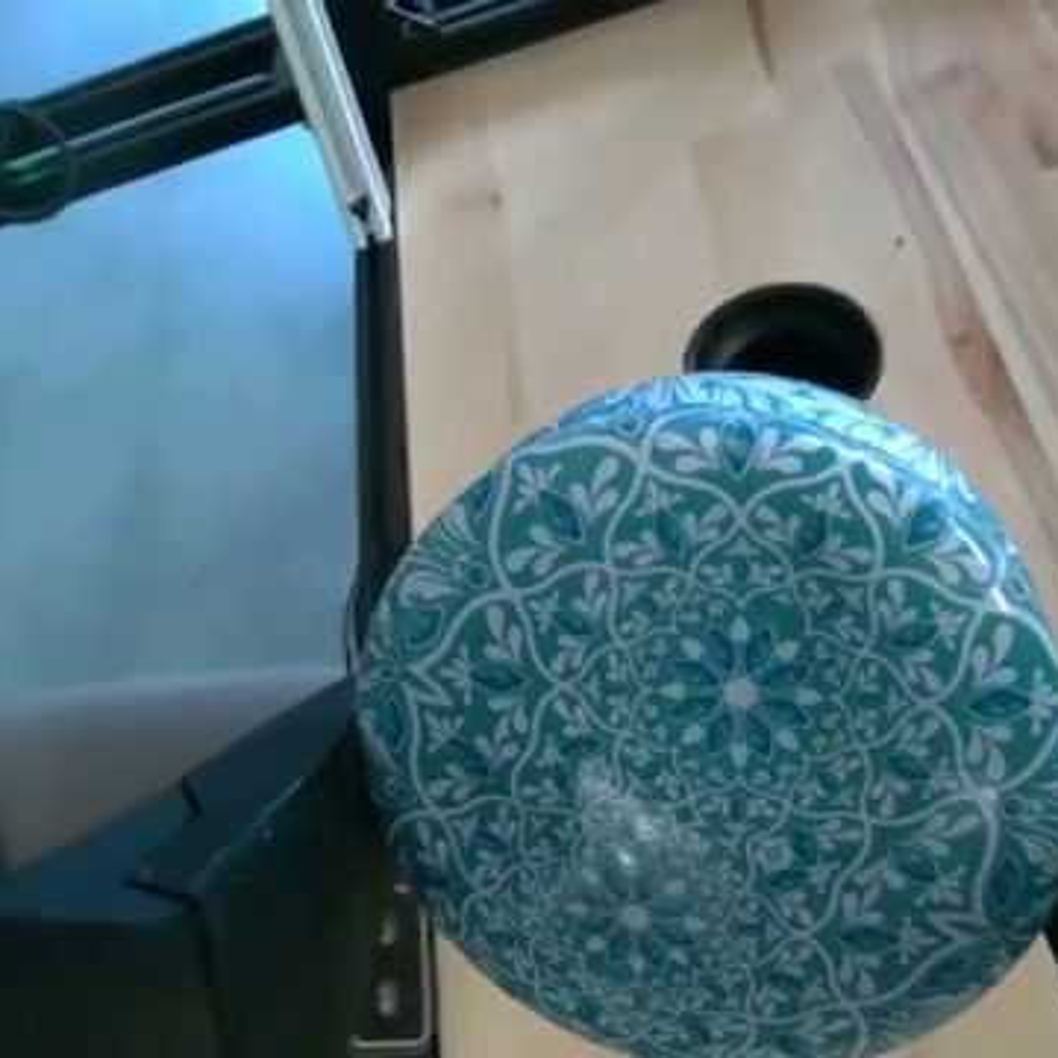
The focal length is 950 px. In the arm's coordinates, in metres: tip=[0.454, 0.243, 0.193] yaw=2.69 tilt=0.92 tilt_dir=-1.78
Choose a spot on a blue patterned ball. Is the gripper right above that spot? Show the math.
Blue patterned ball: at (730, 706)
Spot straight below the gripper: (714, 689)
Error right in the image ≈ 0.008 m
Error up in the image ≈ -0.013 m
Image right, in the arm's axes = (cos(yaw), sin(yaw)) = (cos(2.69), sin(2.69)) = (-0.900, 0.436)
Image up, in the arm's axes = (-sin(yaw), cos(yaw)) = (-0.436, -0.900)
Move = error right × image right + error up × image up = 0.008 × (-0.900, 0.436) + (-0.013) × (-0.436, -0.900) = (-0.002, 0.015) m
Target = tip + move = (0.454, 0.243) + (-0.002, 0.015) = (0.452, 0.258) m
Distance to move = √((-0.002)² + 0.015²) = 0.015 m
Lined up (within 0.02 m)? 0.015 < 0.02, so yes
